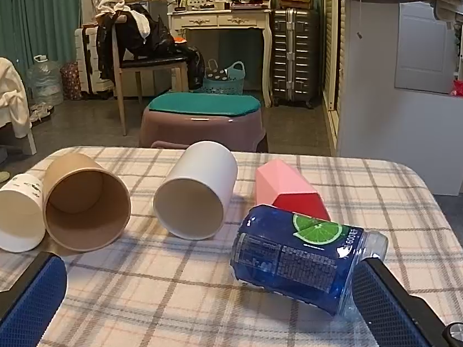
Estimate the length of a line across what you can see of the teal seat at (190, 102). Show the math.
True size ≈ 31.1 cm
Endpoints: (151, 101), (260, 106)
Size in pixels = √((260 - 151)² + (106 - 101)²) = 109 px
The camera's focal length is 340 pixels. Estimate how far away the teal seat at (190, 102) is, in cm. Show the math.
Distance from the camera = focal length × true size / size in pixels = 340 × 31.1 / 109 = 97.0 cm
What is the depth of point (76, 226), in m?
0.341
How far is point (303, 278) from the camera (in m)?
0.220
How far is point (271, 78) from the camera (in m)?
2.407
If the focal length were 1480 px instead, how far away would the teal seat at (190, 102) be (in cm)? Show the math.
Distance from the camera = focal length × true size / size in pixels = 1480 × 31.1 / 109 = 422.3 cm
